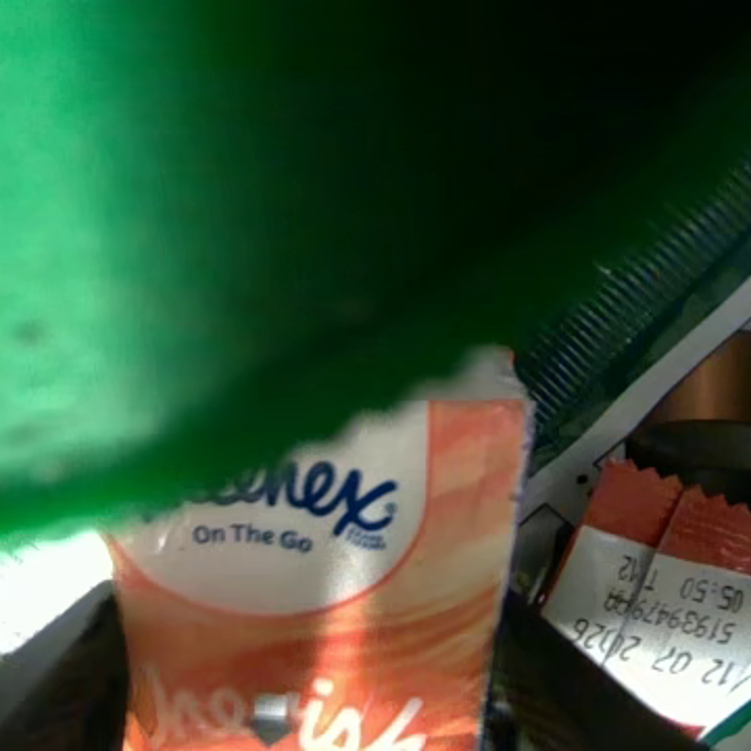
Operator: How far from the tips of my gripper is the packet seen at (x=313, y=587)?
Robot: 2.3 centimetres.
